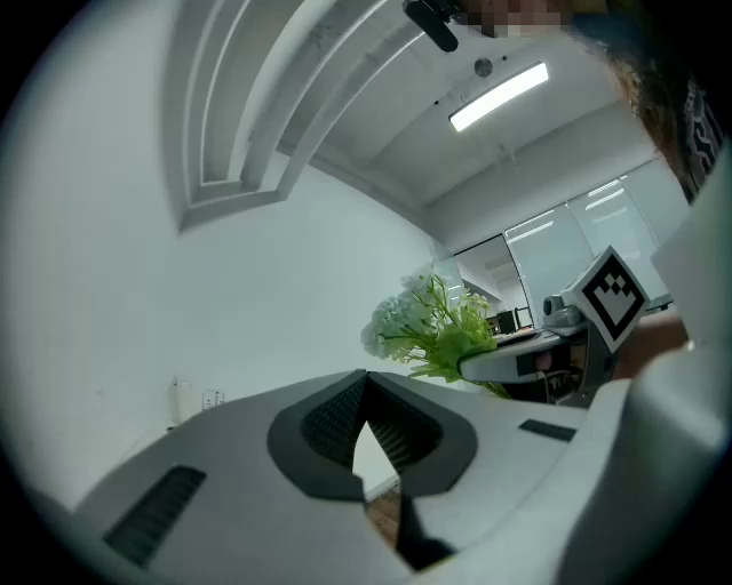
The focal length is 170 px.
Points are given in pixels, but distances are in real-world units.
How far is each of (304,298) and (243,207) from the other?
2.111 feet

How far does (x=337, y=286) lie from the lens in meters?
1.073

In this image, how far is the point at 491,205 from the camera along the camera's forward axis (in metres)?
2.255

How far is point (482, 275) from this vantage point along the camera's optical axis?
4494 millimetres

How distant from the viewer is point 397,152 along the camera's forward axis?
7.146 ft

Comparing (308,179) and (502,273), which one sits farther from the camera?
(502,273)

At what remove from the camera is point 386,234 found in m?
1.621

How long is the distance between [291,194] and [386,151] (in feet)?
6.496

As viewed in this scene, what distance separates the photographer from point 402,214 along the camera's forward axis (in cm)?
215.8

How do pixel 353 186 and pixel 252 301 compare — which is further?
pixel 353 186

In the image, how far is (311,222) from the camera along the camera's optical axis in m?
1.091

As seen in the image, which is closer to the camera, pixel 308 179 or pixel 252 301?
pixel 252 301

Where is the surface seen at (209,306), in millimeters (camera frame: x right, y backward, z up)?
(-673, -592, -68)

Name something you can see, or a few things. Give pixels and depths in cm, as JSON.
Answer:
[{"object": "flowers", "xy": [423, 326], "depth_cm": 21.3}]

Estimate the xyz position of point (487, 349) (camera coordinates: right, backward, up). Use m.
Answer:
(0.129, -0.156, -0.062)

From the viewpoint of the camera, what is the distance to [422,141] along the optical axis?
2002 mm

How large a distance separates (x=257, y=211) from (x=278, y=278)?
1.416 ft

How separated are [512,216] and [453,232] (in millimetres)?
994
